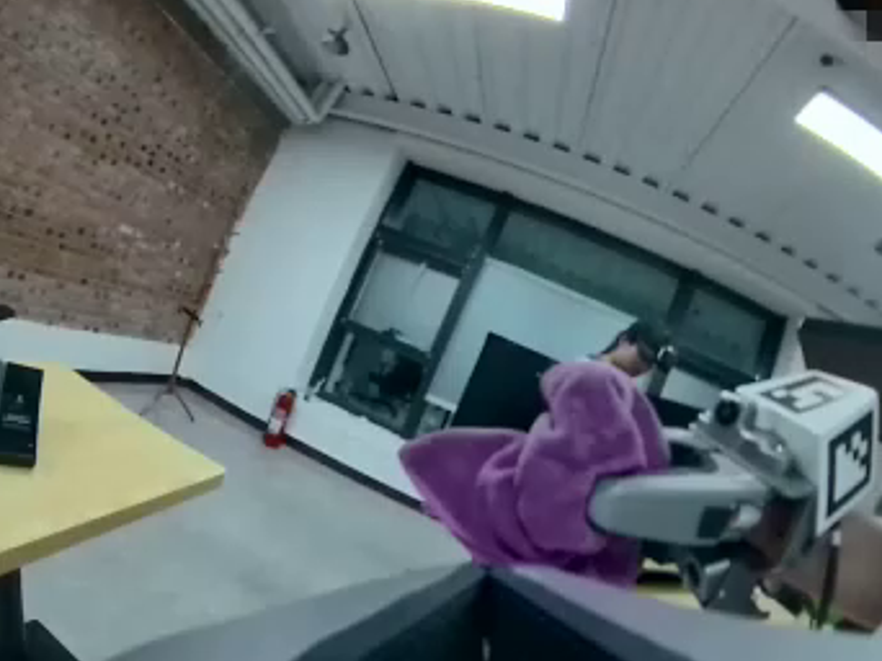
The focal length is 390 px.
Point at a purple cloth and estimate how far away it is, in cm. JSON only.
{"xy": [504, 491], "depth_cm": 19.6}
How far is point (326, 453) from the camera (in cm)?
282.7
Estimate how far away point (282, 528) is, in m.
1.76
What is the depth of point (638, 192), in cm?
246.1
